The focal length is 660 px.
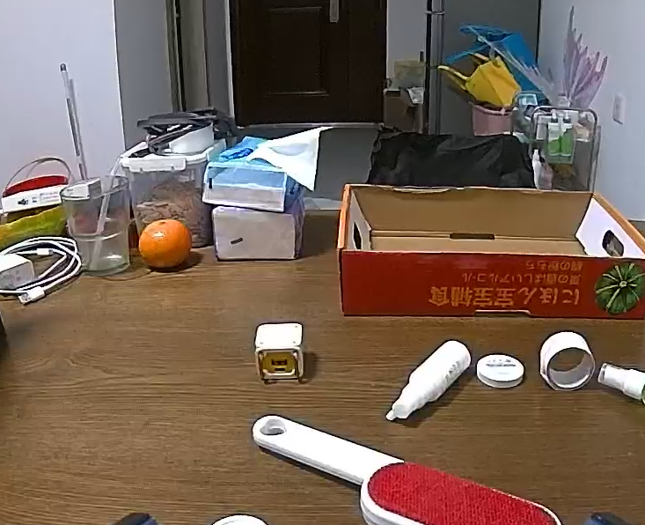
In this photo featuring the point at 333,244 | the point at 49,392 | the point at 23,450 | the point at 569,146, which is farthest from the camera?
the point at 569,146

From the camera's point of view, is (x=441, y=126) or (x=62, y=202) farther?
(x=441, y=126)

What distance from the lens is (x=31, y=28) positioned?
2764 mm

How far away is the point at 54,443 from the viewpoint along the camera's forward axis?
0.49m

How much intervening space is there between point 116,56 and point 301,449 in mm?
2805

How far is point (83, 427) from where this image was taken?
0.50 m

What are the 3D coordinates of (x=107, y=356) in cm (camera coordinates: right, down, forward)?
(-20.8, 8.6, 60.8)

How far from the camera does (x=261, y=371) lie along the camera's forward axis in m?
0.55

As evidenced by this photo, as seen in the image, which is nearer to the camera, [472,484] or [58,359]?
[472,484]

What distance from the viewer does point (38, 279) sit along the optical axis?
771 millimetres

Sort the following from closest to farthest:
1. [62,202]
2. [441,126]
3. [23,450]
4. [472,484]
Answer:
1. [472,484]
2. [23,450]
3. [62,202]
4. [441,126]

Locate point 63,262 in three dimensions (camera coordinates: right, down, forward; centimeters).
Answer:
(-33.8, -0.8, 81.5)

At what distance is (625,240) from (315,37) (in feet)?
14.86

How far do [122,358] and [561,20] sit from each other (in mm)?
2714

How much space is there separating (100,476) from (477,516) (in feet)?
0.90

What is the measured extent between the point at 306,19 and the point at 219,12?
2.175ft

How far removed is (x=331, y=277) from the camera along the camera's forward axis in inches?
29.41

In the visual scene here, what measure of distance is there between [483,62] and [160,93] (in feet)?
5.75

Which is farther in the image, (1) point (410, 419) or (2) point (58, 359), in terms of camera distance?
(2) point (58, 359)

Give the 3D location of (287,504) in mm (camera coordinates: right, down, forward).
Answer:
(-25, 161, 421)

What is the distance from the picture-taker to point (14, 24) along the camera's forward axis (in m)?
2.75

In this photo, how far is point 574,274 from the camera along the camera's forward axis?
624 millimetres

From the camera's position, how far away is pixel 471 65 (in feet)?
9.84
